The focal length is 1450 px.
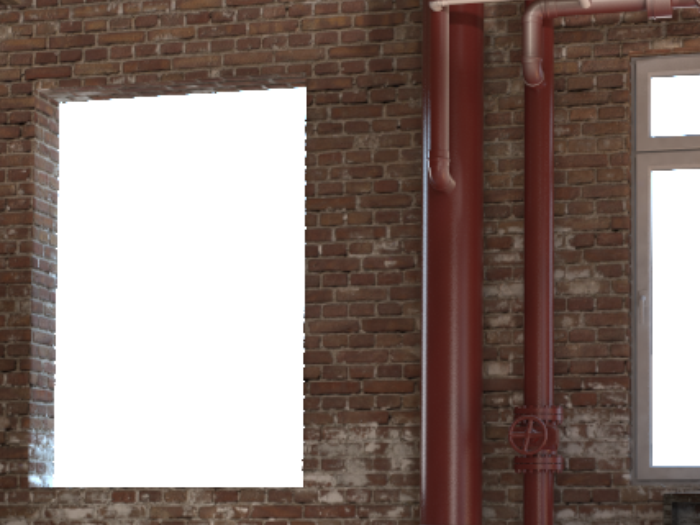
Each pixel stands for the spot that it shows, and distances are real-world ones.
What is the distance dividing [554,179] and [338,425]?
1390 millimetres

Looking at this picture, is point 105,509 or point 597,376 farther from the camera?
point 105,509

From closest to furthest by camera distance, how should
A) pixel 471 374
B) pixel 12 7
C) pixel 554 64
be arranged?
pixel 471 374, pixel 554 64, pixel 12 7

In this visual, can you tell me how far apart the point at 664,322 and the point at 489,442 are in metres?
0.89

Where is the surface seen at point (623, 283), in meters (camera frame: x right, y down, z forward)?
(1.13, 0.08, 5.95)

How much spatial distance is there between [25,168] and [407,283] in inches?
74.5

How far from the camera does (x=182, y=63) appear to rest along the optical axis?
22.0 feet

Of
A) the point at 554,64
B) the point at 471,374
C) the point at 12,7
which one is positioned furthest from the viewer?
the point at 12,7

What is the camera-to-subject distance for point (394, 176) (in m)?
6.32

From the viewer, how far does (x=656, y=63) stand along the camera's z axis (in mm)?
6131

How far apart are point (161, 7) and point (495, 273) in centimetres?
197

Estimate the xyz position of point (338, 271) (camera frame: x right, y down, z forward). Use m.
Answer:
(-0.05, 0.04, 6.33)

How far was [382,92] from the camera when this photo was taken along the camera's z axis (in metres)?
6.40

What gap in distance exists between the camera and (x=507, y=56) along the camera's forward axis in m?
6.26

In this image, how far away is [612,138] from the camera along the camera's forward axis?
19.9 ft

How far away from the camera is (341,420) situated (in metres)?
6.21

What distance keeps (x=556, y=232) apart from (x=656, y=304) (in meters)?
0.52

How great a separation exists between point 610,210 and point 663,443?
3.26 feet

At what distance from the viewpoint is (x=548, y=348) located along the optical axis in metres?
5.77

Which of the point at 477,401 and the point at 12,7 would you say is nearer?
the point at 477,401

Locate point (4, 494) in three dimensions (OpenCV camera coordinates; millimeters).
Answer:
(-1550, 1052, 6627)

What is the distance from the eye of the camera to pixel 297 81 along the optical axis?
21.9 feet
